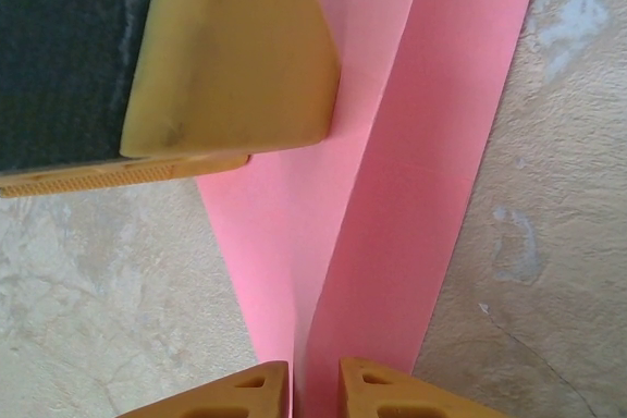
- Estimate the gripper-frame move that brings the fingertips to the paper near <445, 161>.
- right: 0.025 meters, up: 0.046 meters, forward: 0.012 meters
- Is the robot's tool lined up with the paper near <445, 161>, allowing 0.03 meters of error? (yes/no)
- no
